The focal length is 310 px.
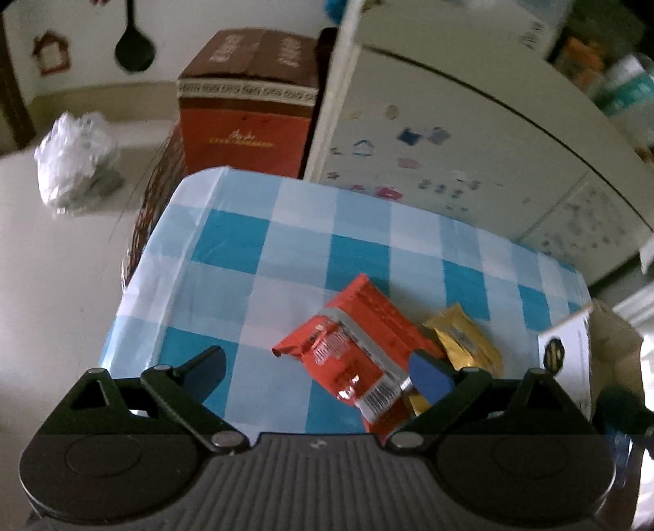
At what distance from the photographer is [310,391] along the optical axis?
201mm

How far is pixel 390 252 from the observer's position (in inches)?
10.55

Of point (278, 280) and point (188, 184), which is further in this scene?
point (188, 184)

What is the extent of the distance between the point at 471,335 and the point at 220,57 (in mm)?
501

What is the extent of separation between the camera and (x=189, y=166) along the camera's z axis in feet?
1.568

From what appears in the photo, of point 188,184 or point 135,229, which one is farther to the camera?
point 135,229

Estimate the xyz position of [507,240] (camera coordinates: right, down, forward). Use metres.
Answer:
(0.232, -0.048, 0.319)

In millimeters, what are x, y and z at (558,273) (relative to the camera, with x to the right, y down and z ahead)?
(335, -10, 327)

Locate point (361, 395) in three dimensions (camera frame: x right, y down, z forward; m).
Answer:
(0.026, 0.070, 0.176)

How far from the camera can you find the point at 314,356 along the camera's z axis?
0.187m

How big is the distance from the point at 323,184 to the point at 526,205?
0.226 metres

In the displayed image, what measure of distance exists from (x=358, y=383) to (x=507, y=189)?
24.6 cm

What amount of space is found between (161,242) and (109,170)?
0.509m

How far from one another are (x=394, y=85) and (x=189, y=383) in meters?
0.233

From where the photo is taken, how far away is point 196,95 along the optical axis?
359 millimetres

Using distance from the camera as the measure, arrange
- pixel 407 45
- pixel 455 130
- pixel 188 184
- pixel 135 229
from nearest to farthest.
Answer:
pixel 407 45 → pixel 455 130 → pixel 188 184 → pixel 135 229

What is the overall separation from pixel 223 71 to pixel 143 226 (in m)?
0.328

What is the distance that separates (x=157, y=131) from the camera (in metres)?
0.667

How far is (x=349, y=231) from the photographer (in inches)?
10.62

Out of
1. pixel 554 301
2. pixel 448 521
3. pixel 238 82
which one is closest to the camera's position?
pixel 448 521

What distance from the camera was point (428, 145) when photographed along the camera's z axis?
0.774ft

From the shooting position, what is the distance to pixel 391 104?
0.207 meters

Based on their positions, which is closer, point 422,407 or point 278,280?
point 422,407
